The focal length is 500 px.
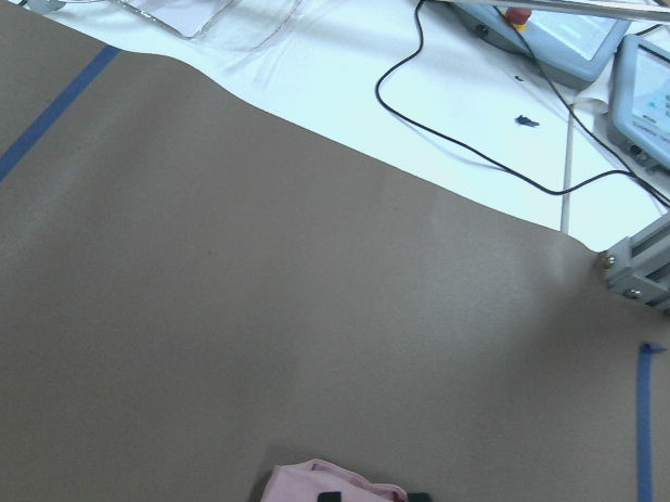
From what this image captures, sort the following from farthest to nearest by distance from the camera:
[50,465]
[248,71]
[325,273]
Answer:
[248,71]
[325,273]
[50,465]

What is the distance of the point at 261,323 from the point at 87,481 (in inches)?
4.11

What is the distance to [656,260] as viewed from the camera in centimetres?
30.9

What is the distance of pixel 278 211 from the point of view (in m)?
0.306

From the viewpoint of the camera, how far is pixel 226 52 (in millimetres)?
508

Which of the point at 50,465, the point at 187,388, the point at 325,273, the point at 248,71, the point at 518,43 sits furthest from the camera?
the point at 518,43

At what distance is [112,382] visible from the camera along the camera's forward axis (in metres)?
0.235

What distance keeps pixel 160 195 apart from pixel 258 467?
157 millimetres

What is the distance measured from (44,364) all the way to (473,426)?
21.5cm

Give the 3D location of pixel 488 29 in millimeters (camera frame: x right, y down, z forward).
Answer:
(189, -273, 619)

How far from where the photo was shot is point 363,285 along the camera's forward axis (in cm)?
29.7

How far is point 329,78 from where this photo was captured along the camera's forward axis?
1.737 ft

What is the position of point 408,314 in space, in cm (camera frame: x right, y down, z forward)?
(4.3, 3.7, 29.5)

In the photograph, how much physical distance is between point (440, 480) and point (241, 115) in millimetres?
249

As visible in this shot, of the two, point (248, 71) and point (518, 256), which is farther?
point (248, 71)

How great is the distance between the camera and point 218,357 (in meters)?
0.254

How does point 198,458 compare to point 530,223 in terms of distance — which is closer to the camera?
point 198,458

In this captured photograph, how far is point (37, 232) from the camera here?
0.261 meters

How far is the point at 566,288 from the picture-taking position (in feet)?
1.099

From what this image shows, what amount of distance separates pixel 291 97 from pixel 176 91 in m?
0.189

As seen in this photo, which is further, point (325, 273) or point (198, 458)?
point (325, 273)

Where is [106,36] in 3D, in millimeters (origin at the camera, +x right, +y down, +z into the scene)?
(-216, -203, 479)

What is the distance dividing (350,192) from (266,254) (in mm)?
74
